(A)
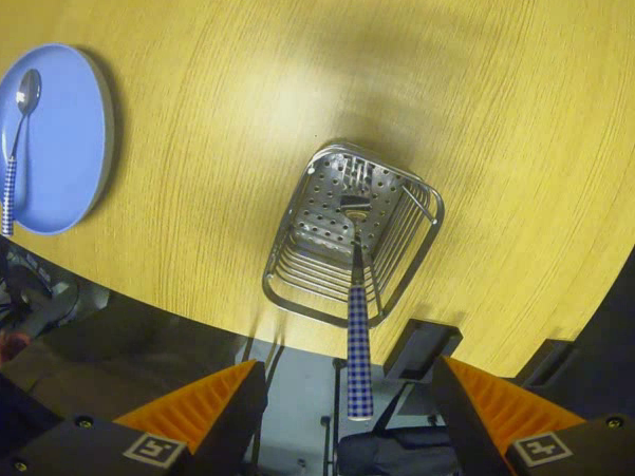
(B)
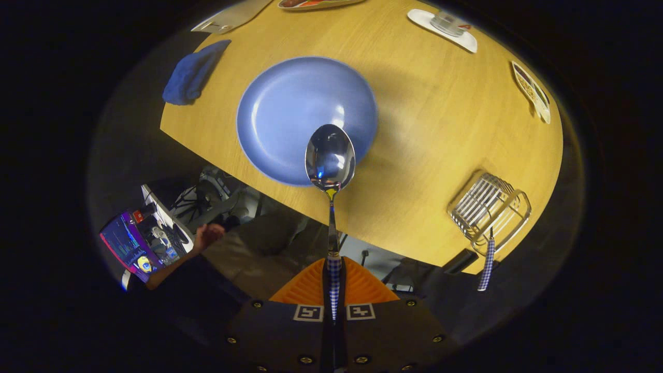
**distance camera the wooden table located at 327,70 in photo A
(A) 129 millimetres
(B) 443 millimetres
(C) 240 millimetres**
C

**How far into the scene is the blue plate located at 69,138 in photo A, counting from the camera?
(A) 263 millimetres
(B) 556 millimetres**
A

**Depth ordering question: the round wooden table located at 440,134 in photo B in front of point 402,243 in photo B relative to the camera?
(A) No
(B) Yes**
B

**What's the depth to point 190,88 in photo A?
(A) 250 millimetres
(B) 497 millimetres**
A

